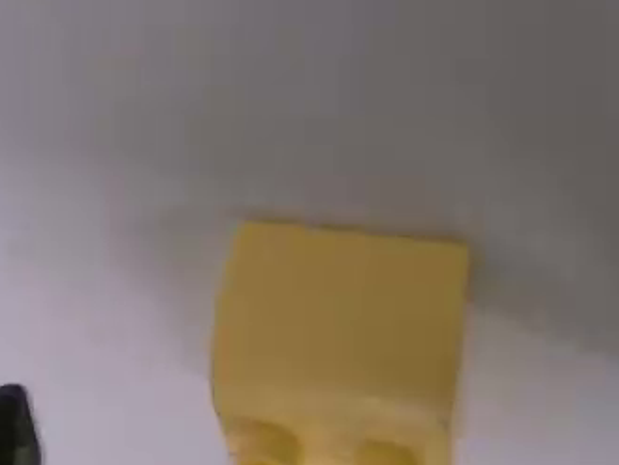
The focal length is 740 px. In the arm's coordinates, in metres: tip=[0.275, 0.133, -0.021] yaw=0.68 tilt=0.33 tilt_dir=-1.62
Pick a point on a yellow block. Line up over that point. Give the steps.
Yellow block: at (339, 336)
Going straight down, the gripper lands at: (372, 424)
Error right in the picture ≈ -0.006 m
Error up in the picture ≈ 0.012 m
Picture right, in the arm's axes = (cos(yaw), sin(yaw)) = (cos(0.68), sin(0.68)) = (0.778, 0.629)
Picture up, in the arm's axes = (-sin(yaw), cos(yaw)) = (-0.629, 0.778)
Move = error right × picture right + error up × picture up = -0.006 × (0.778, 0.629) + 0.012 × (-0.629, 0.778) = (-0.012, 0.006) m
Target = tip + move = (0.275, 0.133) + (-0.012, 0.006) = (0.263, 0.139) m
Length of the move = √((-0.012)² + 0.006²) = 0.013 m
Lined up already (within 0.02 m)? 0.013 < 0.02, so yes
